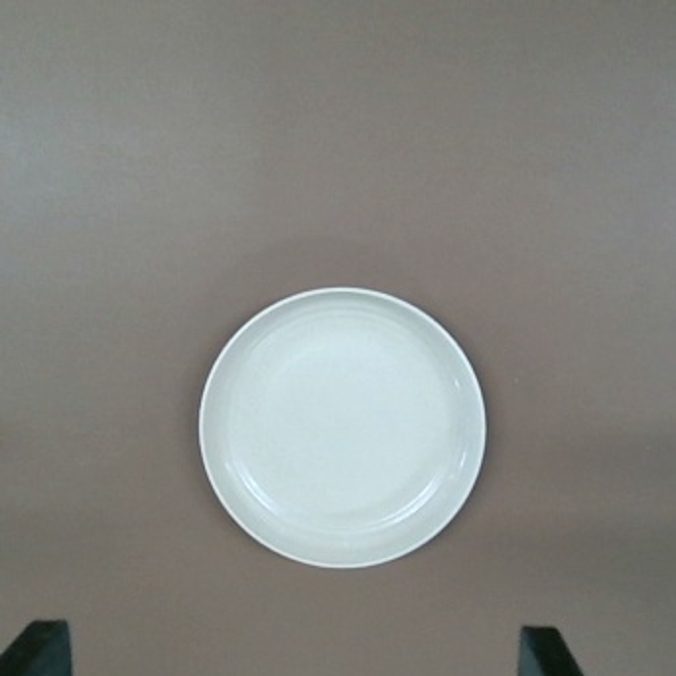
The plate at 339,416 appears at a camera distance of 54.5 cm.
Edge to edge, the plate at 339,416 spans 19.8 cm.
